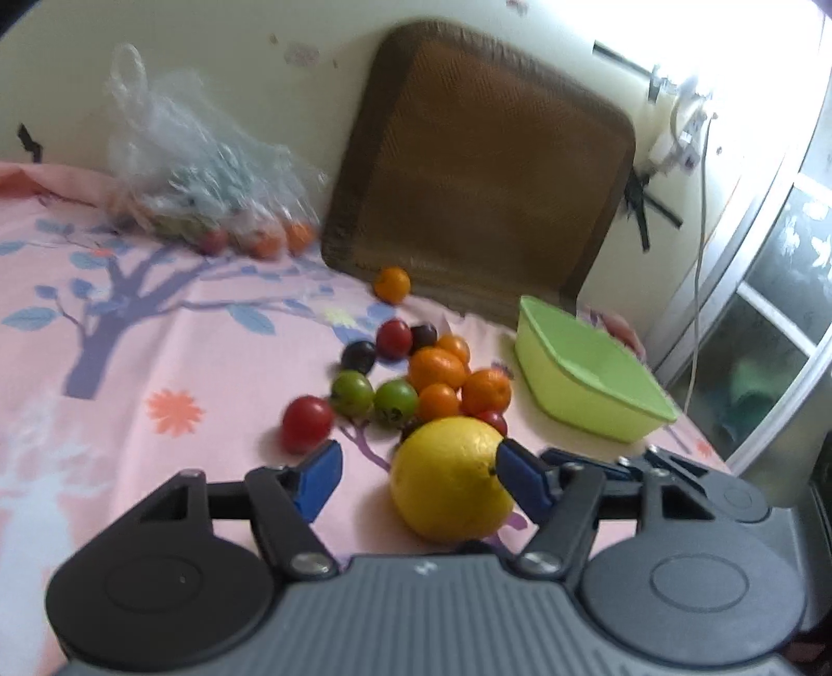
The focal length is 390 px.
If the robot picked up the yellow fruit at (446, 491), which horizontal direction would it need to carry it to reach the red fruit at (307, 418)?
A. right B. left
B. left
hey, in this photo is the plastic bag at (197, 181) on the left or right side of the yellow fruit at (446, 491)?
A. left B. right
A. left
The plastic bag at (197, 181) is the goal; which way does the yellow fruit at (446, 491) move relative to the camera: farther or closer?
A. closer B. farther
B. farther
